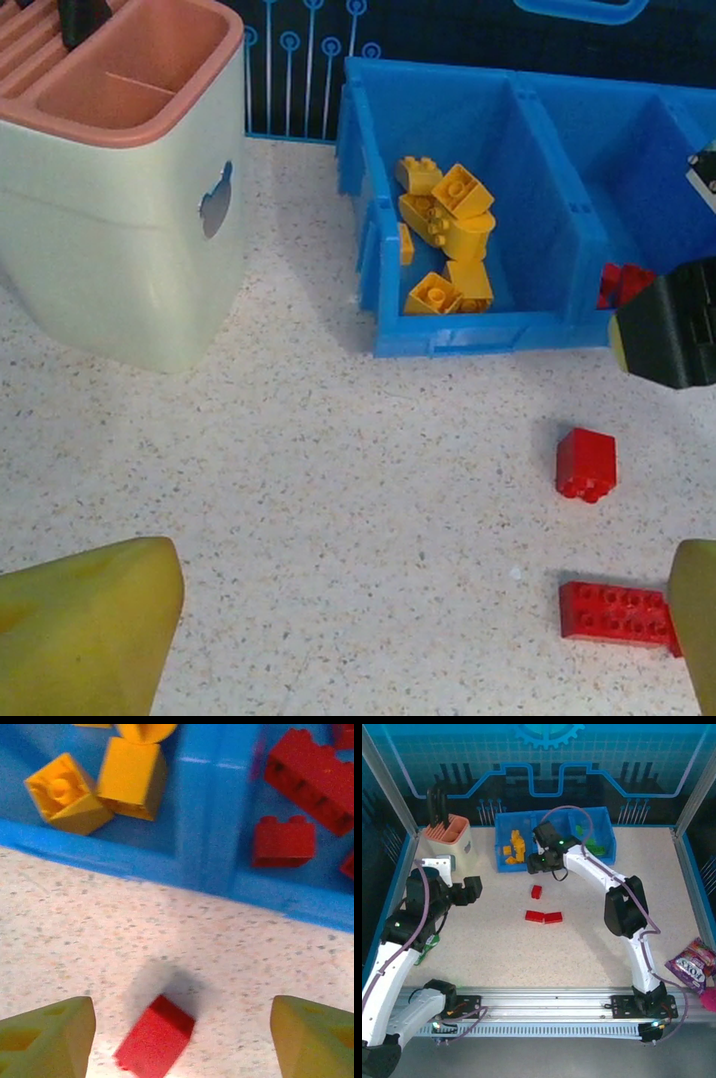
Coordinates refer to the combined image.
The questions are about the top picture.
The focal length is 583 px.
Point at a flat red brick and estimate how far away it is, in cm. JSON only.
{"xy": [616, 612], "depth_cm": 36.2}
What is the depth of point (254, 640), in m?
0.330
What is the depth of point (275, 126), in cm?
59.1
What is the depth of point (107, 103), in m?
0.291
